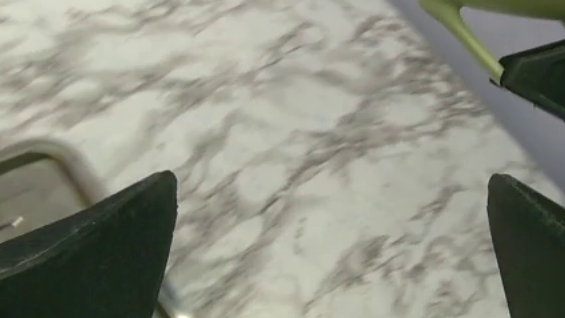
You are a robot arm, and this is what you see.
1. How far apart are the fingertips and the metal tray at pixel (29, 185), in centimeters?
About 42.9 cm straight-line.
